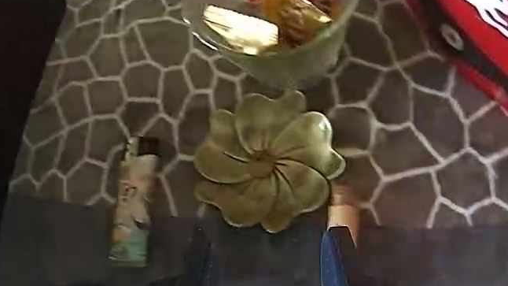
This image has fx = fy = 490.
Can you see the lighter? Yep.
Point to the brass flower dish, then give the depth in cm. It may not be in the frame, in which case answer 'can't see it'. (267,157), 28.8 cm
